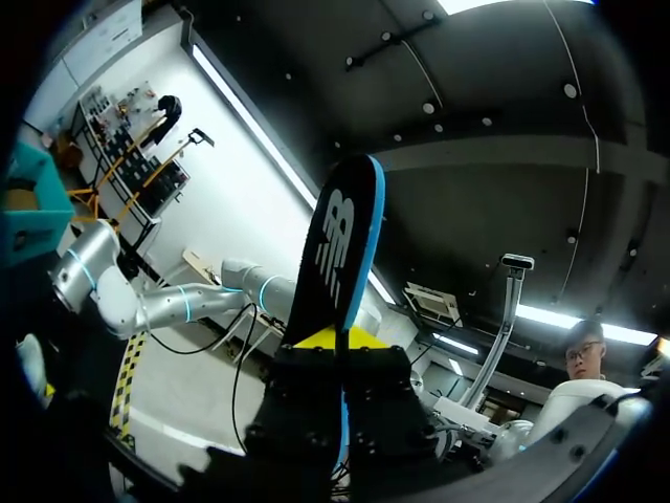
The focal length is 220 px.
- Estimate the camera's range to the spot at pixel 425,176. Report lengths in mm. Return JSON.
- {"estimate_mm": 2507}
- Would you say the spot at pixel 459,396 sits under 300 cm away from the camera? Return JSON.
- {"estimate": false}
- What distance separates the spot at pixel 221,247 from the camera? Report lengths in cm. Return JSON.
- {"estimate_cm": 271.1}
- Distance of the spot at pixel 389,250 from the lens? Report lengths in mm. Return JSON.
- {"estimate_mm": 4042}
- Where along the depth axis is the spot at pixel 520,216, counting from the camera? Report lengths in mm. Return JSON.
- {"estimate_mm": 1831}
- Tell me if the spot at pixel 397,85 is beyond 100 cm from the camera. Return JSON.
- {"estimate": true}
